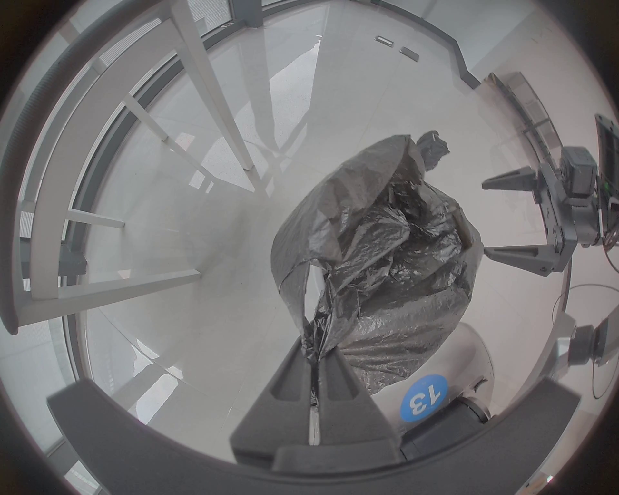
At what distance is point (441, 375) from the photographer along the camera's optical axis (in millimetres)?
192

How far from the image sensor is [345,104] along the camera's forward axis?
1.481 feet

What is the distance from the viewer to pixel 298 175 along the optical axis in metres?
0.430

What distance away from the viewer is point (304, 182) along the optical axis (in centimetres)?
43.1

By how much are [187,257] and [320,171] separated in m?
0.437

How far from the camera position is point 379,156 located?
4.11 inches

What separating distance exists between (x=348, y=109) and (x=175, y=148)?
0.586m

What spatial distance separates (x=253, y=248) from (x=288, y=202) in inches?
5.84

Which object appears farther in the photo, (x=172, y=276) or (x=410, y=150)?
(x=172, y=276)

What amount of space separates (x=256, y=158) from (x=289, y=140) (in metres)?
0.109

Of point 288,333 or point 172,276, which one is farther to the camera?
point 288,333

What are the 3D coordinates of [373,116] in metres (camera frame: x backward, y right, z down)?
(-0.458, 0.224, -0.455)

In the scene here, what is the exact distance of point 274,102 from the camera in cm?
43.1

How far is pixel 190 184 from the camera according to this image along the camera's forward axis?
402mm

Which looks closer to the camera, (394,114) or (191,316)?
(191,316)

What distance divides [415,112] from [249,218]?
75.1 centimetres

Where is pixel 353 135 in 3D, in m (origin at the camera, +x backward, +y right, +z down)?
(-0.449, 0.139, -0.350)

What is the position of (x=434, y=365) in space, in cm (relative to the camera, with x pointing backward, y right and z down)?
(-20.7, 21.7, 20.2)

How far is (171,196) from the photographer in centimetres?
39.5

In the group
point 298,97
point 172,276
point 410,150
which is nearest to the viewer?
point 410,150

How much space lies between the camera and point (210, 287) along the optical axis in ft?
1.312

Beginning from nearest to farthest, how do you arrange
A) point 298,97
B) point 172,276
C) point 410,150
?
point 410,150, point 172,276, point 298,97

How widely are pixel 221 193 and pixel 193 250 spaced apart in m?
0.171
